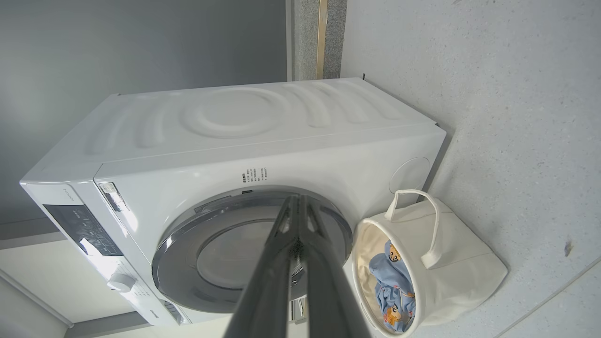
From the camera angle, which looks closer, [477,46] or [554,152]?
[554,152]

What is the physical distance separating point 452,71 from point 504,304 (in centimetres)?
53.0

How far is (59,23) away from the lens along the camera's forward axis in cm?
82.7

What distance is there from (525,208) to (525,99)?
7.84 inches

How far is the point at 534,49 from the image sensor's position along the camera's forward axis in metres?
0.37

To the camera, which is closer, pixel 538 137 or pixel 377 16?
pixel 538 137

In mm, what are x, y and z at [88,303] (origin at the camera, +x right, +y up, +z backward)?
(-1285, -708, -1336)

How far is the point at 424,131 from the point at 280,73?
0.89 meters

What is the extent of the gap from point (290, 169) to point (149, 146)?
0.920 feet

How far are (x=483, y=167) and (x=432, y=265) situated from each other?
0.25 meters

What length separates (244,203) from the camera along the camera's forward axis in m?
0.45

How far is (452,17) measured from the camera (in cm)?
51.2

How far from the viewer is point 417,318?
435 millimetres

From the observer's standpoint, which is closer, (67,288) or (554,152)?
(554,152)

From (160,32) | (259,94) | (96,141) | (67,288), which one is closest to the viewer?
(96,141)

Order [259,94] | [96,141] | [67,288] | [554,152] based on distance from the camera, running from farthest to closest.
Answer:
[67,288] → [259,94] → [96,141] → [554,152]

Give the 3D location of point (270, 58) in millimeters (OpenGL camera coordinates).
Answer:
(-152, 636, -1143)

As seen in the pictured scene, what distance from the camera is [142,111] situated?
57.1 cm

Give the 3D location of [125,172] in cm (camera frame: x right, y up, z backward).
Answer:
(-30.6, 2.4, -39.5)

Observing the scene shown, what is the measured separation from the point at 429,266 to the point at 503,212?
20.2 centimetres

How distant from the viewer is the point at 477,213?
1.692 ft

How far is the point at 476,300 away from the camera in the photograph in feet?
1.52

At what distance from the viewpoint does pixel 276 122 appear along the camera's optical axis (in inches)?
20.74
